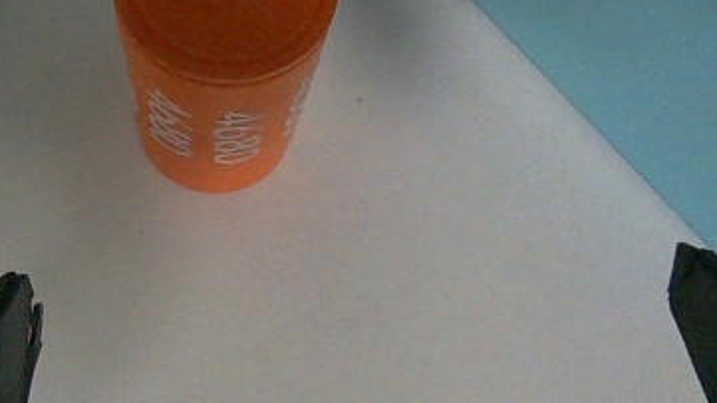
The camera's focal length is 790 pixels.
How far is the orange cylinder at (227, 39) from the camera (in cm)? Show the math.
Physical size ≈ 4.2 cm
Endpoints: (116, 2), (314, 68)
Apparent size = sqrt((314 - 116)^2 + (68 - 2)^2) = 209 px
Distance = focal length * physical size / apparent size = 790 * 4.2 / 209 = 15.9 cm
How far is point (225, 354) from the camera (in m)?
0.210
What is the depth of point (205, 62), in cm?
15.4
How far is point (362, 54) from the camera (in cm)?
24.9
